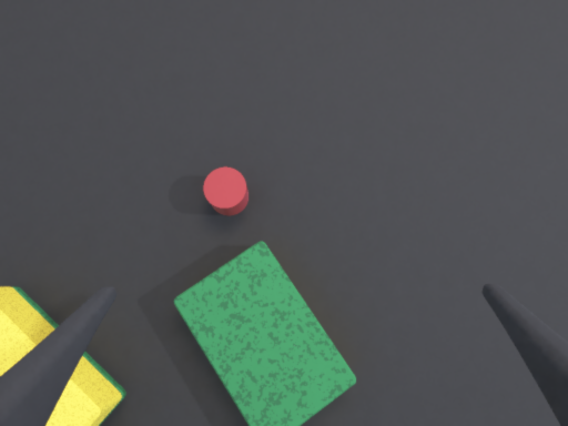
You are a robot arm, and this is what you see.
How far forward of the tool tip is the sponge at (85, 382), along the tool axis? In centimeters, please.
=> Roughly 5.6cm ahead of the tips.
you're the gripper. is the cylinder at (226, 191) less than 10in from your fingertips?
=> Yes
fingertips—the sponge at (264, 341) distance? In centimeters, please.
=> About 12.2cm from the sponge at (264, 341).
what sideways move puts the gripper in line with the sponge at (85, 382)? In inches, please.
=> Just about 4.5in to the left.
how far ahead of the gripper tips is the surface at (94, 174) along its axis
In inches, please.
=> It's 6.1in.
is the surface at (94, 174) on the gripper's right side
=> No
